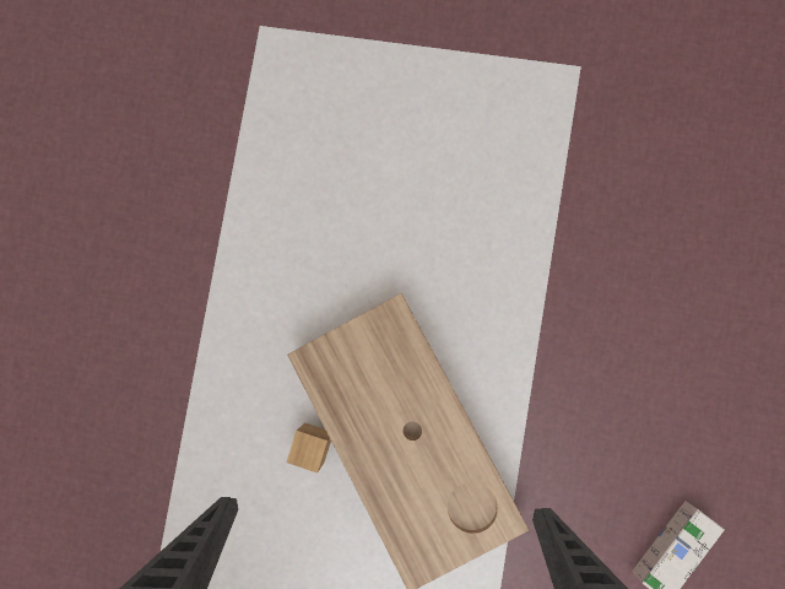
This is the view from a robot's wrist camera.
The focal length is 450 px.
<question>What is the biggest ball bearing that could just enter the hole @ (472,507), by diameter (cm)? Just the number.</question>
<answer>3.8</answer>
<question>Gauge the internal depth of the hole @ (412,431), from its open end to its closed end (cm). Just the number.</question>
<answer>1.3</answer>
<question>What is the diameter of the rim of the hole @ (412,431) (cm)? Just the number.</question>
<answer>1.5</answer>
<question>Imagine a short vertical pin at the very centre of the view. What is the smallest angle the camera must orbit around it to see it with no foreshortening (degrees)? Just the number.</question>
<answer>85</answer>
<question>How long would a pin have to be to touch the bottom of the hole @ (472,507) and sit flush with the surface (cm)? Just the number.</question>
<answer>0.5</answer>
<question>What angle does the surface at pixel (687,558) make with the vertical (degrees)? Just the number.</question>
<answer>90</answer>
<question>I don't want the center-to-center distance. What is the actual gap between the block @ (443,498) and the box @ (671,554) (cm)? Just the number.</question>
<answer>9.9</answer>
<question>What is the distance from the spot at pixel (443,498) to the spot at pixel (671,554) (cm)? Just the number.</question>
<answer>18.1</answer>
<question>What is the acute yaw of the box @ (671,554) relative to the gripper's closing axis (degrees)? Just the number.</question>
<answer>54</answer>
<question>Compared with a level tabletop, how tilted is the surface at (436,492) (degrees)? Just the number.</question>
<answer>0</answer>
